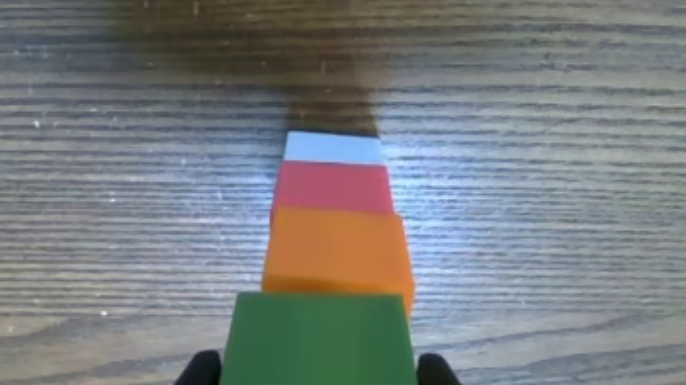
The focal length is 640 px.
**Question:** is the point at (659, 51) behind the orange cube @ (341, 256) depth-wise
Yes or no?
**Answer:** Yes.

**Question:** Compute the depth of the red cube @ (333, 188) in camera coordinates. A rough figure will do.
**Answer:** Depth: 137 millimetres.

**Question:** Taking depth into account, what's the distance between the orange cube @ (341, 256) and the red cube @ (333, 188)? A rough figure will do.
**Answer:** approx 25 millimetres

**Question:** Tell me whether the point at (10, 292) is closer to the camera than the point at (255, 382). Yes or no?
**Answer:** No.

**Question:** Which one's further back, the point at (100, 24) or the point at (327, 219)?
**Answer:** The point at (100, 24).

